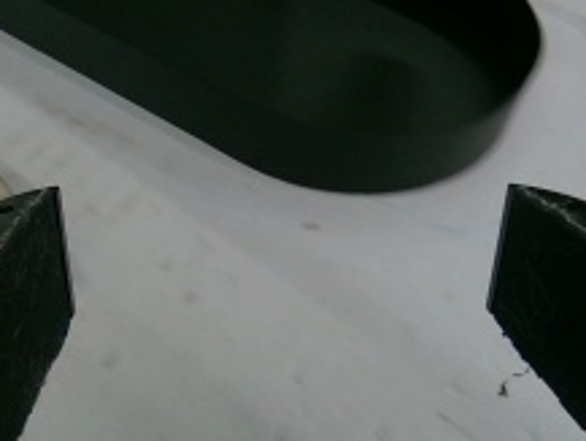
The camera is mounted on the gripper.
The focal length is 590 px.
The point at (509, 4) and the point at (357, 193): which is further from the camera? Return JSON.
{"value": "point at (509, 4)"}
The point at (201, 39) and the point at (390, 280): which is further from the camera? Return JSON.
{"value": "point at (201, 39)"}
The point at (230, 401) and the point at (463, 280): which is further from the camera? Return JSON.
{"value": "point at (463, 280)"}
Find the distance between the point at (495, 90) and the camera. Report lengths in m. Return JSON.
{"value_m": 0.267}
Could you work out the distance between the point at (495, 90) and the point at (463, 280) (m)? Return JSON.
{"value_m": 0.103}
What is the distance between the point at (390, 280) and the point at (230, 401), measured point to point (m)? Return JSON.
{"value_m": 0.069}
